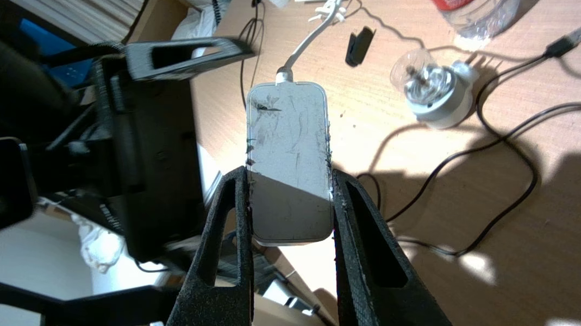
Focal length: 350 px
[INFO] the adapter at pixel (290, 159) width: 1.1 inches.
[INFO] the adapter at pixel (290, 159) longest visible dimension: 2.2 inches.
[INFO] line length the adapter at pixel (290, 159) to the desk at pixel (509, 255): 11.3 inches.
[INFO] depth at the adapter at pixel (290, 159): 4.5 inches.
